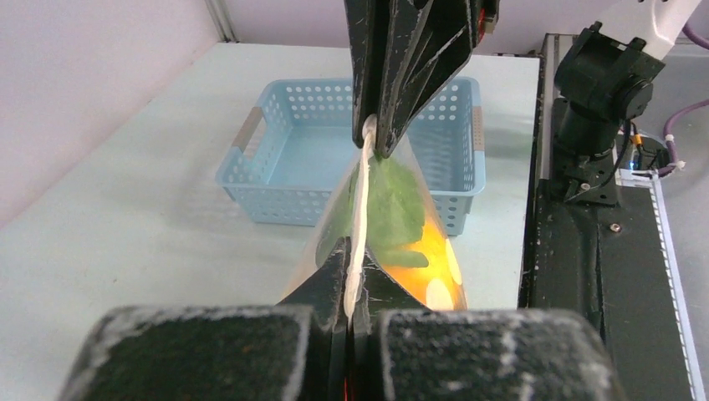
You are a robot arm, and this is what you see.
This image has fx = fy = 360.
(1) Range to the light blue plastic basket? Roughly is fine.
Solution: ~550 mm
